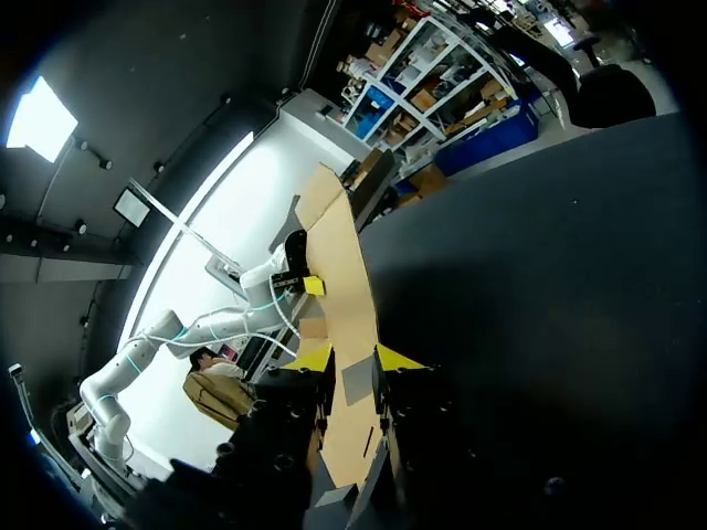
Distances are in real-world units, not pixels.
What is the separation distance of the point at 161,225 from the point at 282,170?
2.095 metres

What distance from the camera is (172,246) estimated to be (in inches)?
107.26

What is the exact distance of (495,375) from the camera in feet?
0.530

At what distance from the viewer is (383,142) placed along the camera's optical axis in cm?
305.2

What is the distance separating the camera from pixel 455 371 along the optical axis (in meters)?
0.202

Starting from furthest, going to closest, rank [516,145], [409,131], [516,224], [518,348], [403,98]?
[409,131], [403,98], [516,145], [516,224], [518,348]

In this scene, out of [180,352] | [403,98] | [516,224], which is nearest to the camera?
[516,224]

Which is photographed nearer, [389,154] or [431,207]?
[431,207]

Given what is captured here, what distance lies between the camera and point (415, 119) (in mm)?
2452

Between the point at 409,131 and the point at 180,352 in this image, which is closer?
the point at 180,352

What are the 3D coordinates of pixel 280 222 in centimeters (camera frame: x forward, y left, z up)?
(330.1, 113.6, 64.2)

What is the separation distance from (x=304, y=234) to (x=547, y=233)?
37.0 centimetres

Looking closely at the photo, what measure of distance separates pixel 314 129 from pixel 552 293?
3873 mm

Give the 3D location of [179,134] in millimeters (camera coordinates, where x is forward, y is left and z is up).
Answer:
(2217, 2552, 1897)

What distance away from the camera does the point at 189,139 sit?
100.60 inches

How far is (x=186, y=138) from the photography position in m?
2.436

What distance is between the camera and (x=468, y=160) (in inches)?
79.08

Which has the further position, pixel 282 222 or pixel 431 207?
pixel 282 222

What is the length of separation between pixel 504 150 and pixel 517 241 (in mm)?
2100

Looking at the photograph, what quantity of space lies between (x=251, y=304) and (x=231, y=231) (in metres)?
3.072

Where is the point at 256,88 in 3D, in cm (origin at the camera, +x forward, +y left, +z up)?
(282.9, 168.7, 299.5)

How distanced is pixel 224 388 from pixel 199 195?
2505 millimetres

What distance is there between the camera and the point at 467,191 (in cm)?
39.3
